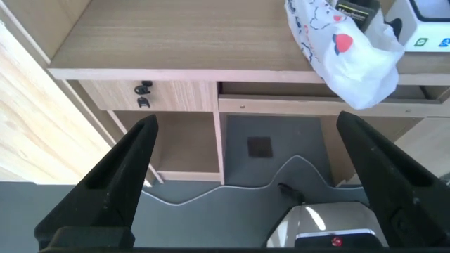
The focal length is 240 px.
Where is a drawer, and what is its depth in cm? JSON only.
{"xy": [176, 95], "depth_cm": 54.8}
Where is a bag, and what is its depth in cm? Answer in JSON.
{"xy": [354, 57], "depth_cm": 34.8}
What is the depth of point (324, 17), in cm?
38.1
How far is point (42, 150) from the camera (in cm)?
77.1
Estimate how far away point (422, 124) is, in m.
0.625
